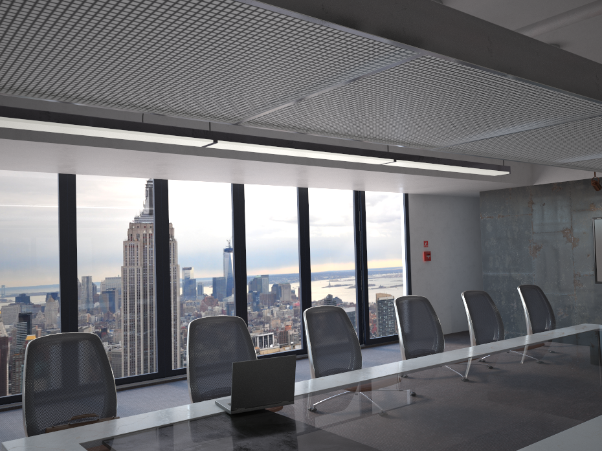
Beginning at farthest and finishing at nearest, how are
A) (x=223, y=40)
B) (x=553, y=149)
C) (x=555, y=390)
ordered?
(x=553, y=149) > (x=555, y=390) > (x=223, y=40)

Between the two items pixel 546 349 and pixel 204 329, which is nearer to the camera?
pixel 204 329

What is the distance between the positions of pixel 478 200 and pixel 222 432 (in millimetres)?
9548

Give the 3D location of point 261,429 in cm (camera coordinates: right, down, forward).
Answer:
(-19, 97, 273)

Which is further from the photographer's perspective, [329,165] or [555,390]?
[329,165]

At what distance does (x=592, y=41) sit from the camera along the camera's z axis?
16.5 ft

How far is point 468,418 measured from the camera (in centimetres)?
280

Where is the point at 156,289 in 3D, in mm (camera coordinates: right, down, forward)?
(-1817, 809, 7248)

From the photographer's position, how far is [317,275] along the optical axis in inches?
349

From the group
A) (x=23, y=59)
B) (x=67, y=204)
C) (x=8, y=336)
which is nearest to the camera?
(x=23, y=59)

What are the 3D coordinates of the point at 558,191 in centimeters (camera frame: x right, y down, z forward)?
(396, -53, 878)

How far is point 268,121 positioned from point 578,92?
5.14ft

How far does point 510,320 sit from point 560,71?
7512 mm

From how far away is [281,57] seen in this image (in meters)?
2.14

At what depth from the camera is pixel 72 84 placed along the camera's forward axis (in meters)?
2.41

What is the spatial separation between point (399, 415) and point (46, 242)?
16.4 feet

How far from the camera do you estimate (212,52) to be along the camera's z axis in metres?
2.07

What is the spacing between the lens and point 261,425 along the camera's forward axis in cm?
279

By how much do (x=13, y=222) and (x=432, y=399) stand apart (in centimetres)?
509

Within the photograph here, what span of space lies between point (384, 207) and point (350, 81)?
7.44 meters

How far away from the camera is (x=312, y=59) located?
218 centimetres

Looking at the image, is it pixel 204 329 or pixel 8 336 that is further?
pixel 8 336

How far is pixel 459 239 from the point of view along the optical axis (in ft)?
35.7
